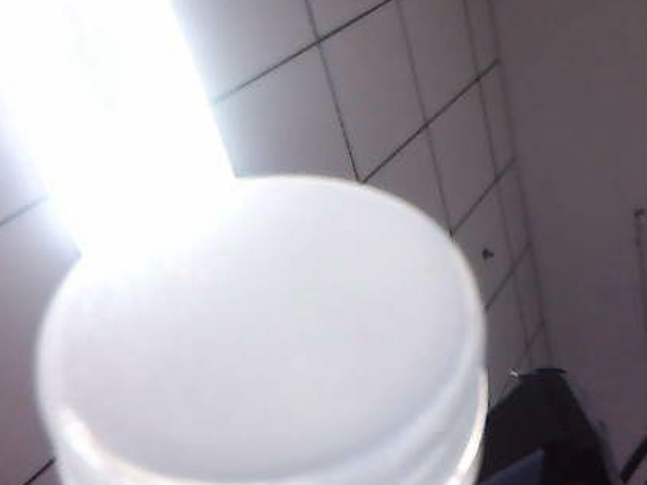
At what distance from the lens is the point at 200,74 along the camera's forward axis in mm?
2189

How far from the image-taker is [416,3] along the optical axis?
121.92 inches

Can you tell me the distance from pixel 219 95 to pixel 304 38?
47.7cm

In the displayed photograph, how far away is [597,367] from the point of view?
164.31 inches

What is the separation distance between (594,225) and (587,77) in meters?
0.823

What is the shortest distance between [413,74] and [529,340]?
1.939 m

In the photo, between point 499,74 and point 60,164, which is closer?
point 60,164

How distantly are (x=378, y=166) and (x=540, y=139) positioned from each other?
120.5 cm

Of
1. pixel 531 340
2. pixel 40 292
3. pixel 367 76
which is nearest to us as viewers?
pixel 40 292

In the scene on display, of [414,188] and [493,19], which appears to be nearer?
[414,188]

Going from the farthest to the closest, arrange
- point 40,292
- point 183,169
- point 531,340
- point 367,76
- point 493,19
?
point 531,340, point 493,19, point 367,76, point 183,169, point 40,292

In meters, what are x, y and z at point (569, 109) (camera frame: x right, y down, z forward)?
(1.258, -0.682, 3.572)

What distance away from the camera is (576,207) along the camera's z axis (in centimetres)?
379.7

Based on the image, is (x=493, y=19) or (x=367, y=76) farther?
(x=493, y=19)

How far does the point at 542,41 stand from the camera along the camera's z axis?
11.432 feet

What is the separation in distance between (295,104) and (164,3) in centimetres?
63.4

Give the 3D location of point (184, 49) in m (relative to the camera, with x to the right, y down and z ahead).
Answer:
(-0.400, -0.560, 2.096)

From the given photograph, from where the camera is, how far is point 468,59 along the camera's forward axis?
3.477 meters

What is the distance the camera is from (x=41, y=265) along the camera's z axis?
176.2 cm

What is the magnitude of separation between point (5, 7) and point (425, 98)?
1.942 meters

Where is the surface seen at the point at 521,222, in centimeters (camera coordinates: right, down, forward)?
(114.6, -11.3, 406.3)

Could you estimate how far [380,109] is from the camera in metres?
2.957

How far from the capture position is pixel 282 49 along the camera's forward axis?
2.459 meters
